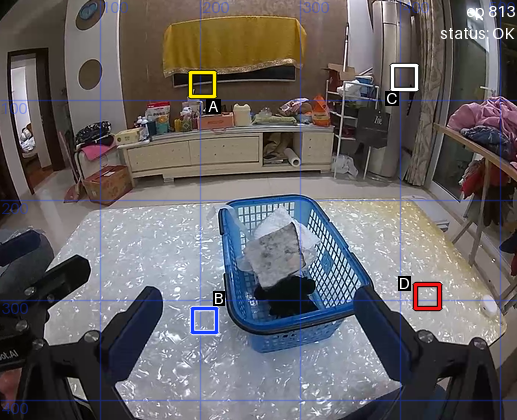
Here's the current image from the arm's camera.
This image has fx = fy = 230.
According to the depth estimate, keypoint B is thirty-six centimetres from the camera.
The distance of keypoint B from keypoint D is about forty-six centimetres.
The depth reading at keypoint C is one hundred forty centimetres.
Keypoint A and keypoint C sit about one hundred seventy-five centimetres from each other.
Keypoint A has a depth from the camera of one hundred sixty-nine centimetres.
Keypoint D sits thirty-six centimetres from the camera.
